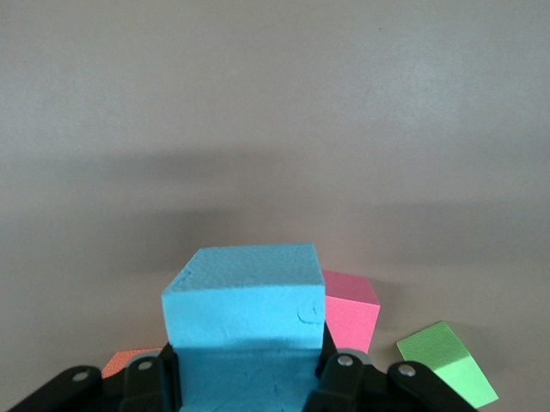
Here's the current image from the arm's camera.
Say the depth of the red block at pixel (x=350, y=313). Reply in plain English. Depth: 30.8 cm.
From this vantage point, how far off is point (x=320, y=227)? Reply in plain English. Its depth is about 34.9 cm.
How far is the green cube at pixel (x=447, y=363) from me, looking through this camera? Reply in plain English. About 31.4 cm.
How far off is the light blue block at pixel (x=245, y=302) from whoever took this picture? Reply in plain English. It's 11.3 cm away.
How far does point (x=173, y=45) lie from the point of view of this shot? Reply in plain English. Depth: 31.5 cm.
